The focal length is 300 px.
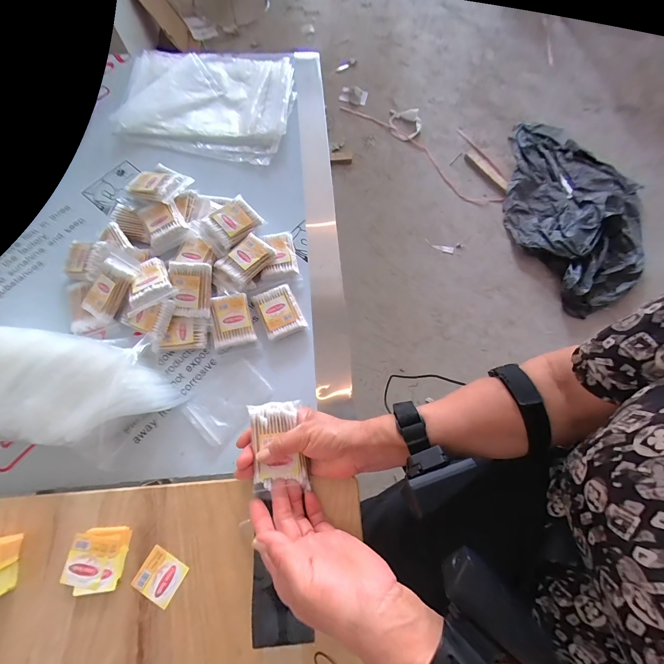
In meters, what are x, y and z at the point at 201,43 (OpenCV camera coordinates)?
(-0.572, -1.267, 1.299)

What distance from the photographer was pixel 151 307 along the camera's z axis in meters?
0.394

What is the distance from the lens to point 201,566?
29.9cm

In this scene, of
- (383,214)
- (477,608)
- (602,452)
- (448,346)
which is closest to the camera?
(602,452)

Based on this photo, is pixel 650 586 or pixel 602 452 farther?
pixel 602 452

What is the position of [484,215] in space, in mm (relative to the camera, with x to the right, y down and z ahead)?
(561, -429, 1089)

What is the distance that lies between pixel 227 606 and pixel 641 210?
1.609 meters

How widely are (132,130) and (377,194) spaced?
0.760 meters

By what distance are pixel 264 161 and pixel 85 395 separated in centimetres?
44.5

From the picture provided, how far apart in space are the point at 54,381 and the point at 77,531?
0.527 ft

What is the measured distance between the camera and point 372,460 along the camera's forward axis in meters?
0.304

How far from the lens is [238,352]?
42.4 cm

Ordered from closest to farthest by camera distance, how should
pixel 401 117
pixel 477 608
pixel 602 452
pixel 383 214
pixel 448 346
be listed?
1. pixel 602 452
2. pixel 477 608
3. pixel 448 346
4. pixel 383 214
5. pixel 401 117

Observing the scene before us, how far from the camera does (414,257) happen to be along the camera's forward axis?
40.07 inches

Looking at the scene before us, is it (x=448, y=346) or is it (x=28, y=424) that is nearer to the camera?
(x=28, y=424)

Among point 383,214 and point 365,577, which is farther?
point 383,214

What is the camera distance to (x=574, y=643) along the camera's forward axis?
0.772 ft

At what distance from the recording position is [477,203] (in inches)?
43.56

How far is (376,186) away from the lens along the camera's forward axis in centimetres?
107.5

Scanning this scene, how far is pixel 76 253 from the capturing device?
43.0 centimetres

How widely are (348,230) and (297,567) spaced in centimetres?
94.0

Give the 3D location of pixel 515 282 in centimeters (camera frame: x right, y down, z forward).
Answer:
(59.3, -15.9, 95.6)

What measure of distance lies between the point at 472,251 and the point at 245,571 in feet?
3.503
